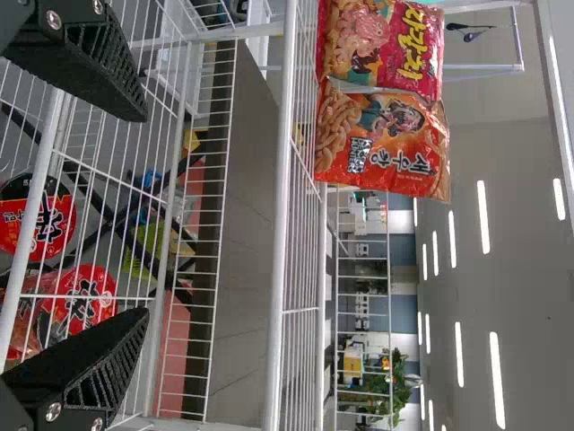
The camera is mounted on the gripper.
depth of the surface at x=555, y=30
~546 mm
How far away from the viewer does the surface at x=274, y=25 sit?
~729 mm
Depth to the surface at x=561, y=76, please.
~527 mm
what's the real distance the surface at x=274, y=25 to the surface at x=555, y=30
~492 mm
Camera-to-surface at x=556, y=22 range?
~549 mm
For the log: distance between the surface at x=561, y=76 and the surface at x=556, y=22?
~95 mm
